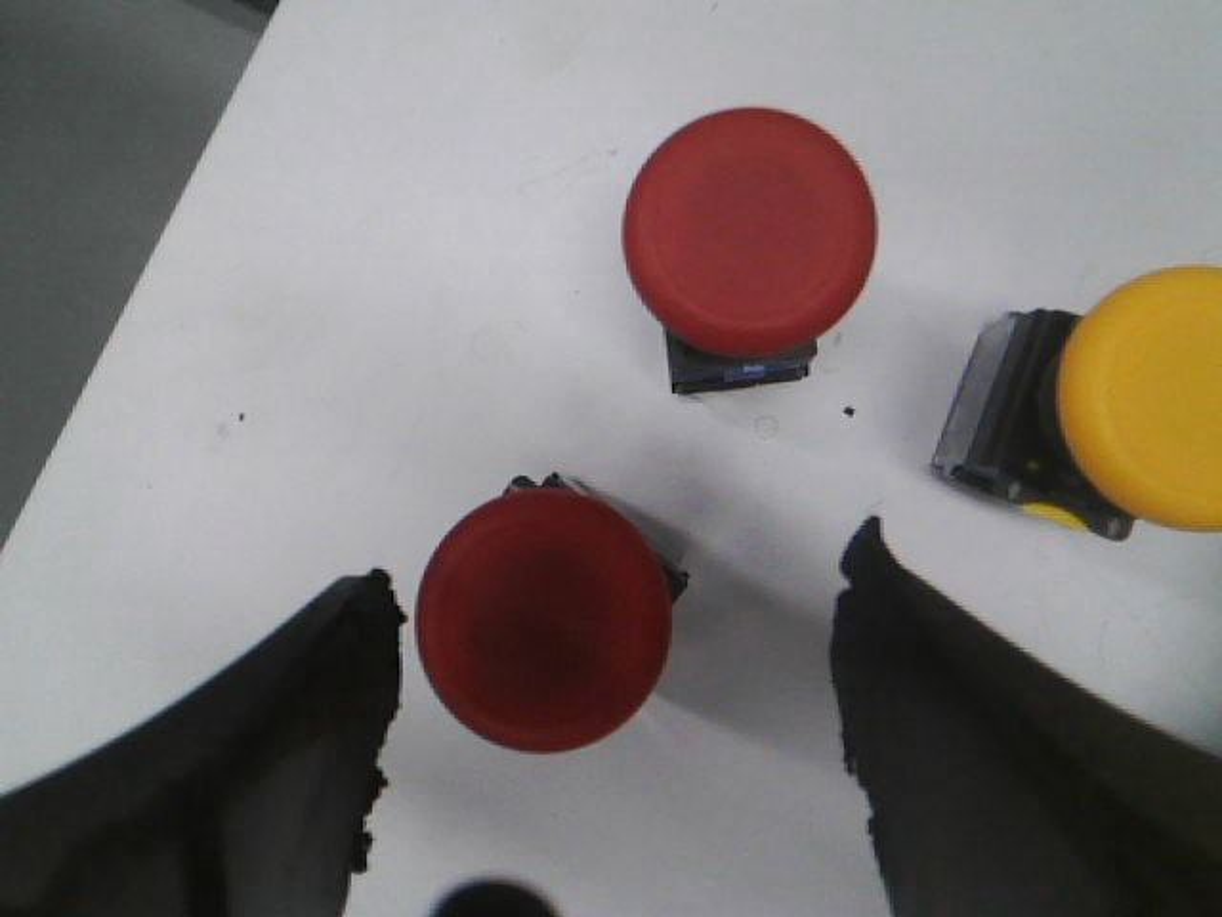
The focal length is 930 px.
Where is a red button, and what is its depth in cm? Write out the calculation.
Pixel: (749, 218)
Endpoints: (661, 321), (837, 144)
Size in the image = sqrt((837 - 661)**2 + (321 - 144)**2) = 250 px
Actual size ~ 3.8 cm
Distance = focal length * actual size / size in the image = 930 * 3.8 / 250 = 14.1 cm
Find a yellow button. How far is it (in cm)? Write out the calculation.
Pixel: (1138, 383)
Endpoints: (1139, 277), (1139, 516)
Size in the image = 516 - 277 = 239 px
Actual size ~ 3.5 cm
Distance = focal length * actual size / size in the image = 930 * 3.5 / 239 = 13.6 cm
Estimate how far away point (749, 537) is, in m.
0.210
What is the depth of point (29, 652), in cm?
21.9
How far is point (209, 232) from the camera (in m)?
0.224
